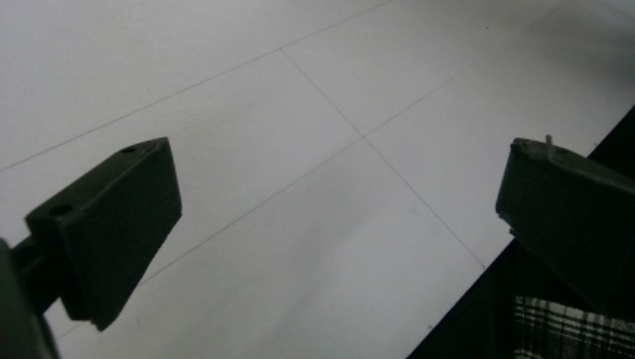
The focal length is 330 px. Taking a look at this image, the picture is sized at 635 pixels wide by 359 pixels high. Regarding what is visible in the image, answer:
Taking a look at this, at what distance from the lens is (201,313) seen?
155mm

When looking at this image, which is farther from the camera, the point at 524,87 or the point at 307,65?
the point at 524,87

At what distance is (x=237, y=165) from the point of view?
192 millimetres

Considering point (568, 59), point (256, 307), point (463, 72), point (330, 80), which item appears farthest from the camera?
point (568, 59)

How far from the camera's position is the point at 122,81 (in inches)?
8.05

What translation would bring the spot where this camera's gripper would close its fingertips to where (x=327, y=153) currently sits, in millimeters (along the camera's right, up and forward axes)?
(1, 12, 98)

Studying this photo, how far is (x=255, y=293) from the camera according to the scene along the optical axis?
16.2cm

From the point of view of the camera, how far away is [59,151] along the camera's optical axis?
178 mm

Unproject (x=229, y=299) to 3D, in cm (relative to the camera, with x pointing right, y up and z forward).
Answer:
(-4.3, -5.9, 15.9)

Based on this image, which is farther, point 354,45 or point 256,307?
point 354,45

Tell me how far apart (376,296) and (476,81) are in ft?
0.621

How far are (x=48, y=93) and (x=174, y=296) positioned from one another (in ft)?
0.480

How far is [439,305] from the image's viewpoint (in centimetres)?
17.5

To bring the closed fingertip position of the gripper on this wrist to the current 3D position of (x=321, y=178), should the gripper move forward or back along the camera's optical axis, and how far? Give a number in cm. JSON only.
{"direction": "forward", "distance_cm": 8.9}

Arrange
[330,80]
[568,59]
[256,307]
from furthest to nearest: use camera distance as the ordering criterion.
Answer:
[568,59] → [330,80] → [256,307]

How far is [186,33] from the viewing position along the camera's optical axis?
0.231 metres

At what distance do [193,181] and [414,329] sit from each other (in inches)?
5.62

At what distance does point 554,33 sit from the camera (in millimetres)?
302

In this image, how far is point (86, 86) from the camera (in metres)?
0.199

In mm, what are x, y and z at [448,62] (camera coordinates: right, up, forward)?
(106, 95, 261)

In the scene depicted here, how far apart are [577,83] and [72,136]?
1.240ft

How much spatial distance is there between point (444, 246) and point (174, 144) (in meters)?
0.170

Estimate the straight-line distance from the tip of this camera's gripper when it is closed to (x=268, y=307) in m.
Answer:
0.091

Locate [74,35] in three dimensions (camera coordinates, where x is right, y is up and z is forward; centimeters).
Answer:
(-16.2, 9.6, 21.4)

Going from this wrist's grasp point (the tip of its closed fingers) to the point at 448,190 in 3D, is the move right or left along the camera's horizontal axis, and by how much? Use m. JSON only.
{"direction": "right", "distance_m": 0.079}

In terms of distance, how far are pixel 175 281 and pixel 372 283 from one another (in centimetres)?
10.0

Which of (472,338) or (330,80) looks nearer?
(472,338)
